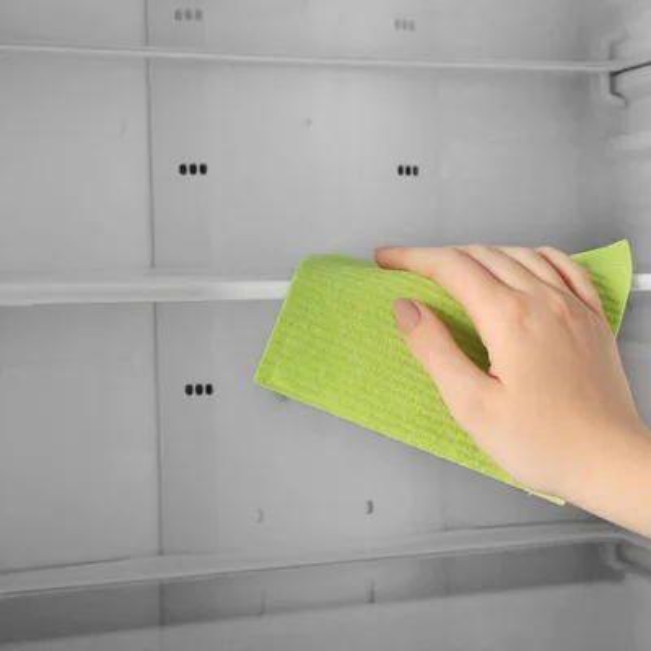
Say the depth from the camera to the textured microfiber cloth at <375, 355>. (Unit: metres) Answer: 1.03
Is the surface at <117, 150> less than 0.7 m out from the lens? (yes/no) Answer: no
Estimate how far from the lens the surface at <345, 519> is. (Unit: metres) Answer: 1.33
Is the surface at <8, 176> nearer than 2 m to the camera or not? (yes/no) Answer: yes
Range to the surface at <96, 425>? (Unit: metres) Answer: 1.26
